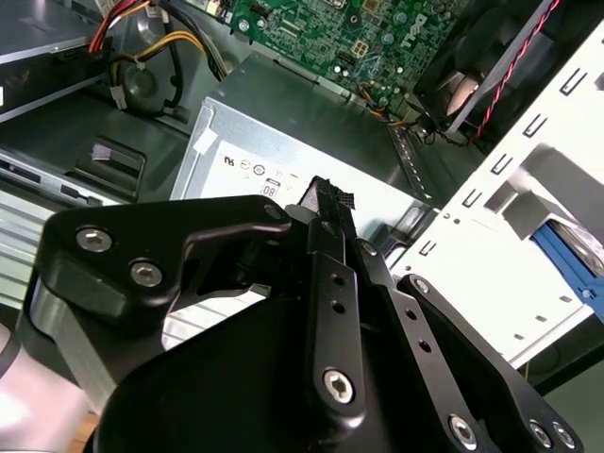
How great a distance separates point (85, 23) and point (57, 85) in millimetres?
70

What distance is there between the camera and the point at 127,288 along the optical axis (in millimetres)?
66

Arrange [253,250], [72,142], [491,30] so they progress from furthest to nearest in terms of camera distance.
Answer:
[72,142], [491,30], [253,250]

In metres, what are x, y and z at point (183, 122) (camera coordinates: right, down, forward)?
(-0.110, -0.096, 0.349)

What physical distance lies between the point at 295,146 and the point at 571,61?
12.8 centimetres

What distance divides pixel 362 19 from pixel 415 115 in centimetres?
8.8

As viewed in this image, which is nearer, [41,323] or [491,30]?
[41,323]

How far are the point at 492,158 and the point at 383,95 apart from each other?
0.158m

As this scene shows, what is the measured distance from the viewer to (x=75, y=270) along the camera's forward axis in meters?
0.066

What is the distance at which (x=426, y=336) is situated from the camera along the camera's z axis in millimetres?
87

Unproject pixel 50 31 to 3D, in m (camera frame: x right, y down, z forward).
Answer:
(-0.169, -0.131, 0.250)

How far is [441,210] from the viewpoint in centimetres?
20.1

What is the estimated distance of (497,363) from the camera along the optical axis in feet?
0.303

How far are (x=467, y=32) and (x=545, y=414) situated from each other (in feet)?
0.763

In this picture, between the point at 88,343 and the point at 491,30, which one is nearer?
the point at 88,343

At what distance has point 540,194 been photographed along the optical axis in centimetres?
36.9

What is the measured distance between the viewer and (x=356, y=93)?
12.53 inches

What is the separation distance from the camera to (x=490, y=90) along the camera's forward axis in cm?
17.6

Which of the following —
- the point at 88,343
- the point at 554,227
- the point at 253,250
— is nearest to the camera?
the point at 88,343

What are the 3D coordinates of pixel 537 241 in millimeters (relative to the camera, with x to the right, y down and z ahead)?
(225, 16, 351)

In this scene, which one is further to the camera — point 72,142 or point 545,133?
point 72,142

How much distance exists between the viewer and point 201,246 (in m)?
0.091

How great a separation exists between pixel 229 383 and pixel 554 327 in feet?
1.810
